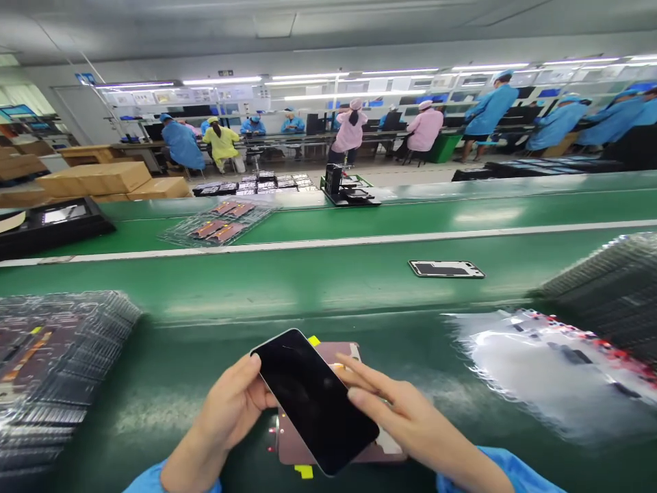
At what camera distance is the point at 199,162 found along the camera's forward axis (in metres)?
3.23

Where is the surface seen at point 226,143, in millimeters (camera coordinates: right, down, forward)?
(-1555, -2104, 3047)

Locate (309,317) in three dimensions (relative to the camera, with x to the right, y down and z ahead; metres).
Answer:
(-0.044, 0.199, 0.450)

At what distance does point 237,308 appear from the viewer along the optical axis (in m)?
0.45

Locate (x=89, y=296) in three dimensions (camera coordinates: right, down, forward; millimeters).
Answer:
(-458, 128, 321)

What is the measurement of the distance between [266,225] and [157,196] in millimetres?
1500

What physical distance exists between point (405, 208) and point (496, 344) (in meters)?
0.71

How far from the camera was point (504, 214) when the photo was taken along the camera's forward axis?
109.2cm

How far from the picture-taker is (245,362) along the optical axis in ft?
0.79

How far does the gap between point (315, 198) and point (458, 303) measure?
77.3 cm

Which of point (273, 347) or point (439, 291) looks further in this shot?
point (439, 291)

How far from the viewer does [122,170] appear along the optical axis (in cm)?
144.5

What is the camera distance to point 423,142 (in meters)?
4.11

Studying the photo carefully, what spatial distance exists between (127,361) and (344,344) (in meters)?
0.40

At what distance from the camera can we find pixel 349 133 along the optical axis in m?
3.57

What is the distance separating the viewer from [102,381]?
280mm

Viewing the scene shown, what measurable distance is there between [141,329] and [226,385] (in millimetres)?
322

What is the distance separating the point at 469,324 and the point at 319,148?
17.115 ft

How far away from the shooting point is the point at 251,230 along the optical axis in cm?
74.7
